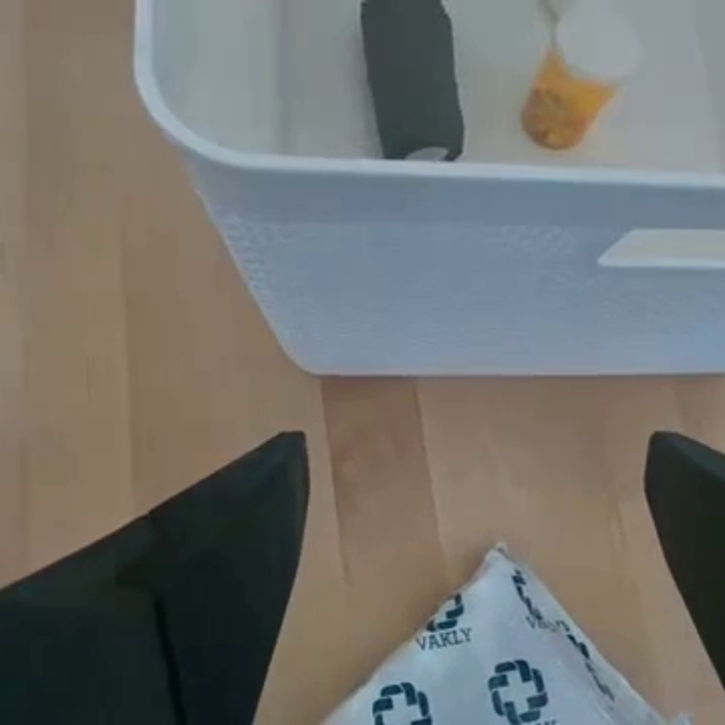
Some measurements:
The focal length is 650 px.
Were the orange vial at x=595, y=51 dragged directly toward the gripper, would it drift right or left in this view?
left
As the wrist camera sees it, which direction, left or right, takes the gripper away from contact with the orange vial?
left
